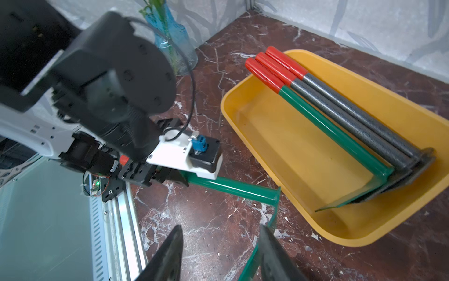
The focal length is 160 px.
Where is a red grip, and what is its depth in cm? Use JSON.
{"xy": [276, 55], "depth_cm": 37.0}
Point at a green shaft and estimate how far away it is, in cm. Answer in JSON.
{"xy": [370, 162], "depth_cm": 26.9}
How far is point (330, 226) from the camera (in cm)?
26.9
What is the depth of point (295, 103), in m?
0.330
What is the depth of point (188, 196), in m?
0.380
